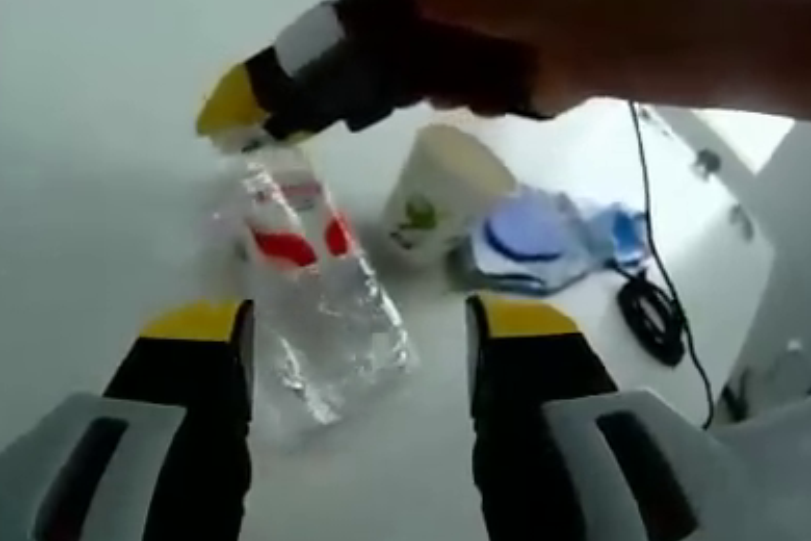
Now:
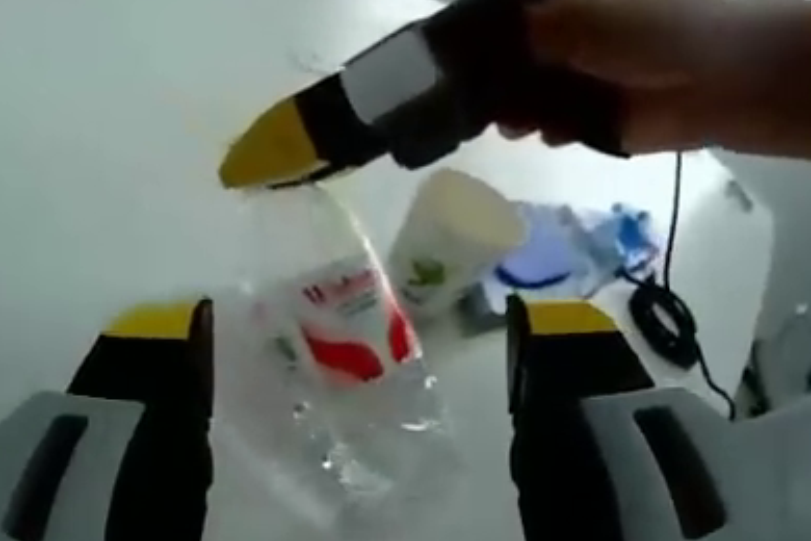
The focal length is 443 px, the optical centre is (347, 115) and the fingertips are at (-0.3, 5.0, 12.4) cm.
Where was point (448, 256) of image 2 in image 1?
[439, 197]
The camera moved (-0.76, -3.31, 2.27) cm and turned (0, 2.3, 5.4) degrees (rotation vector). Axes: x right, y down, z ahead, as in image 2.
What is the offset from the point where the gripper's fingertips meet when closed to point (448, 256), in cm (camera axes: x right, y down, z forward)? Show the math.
Same point in image 1: (439, 197)
Lens distortion: too large to triangulate
Estimated depth ~ 23.0 cm
Right of the camera ~ 5.5 cm
Down from the camera ~ 7.8 cm
From the fingertips = (right, down, depth) - fingertips = (5.5, 7.8, 23.0) - (-0.3, 5.0, 12.4) = (5.8, 2.8, 10.6) cm
Between the fingers? no
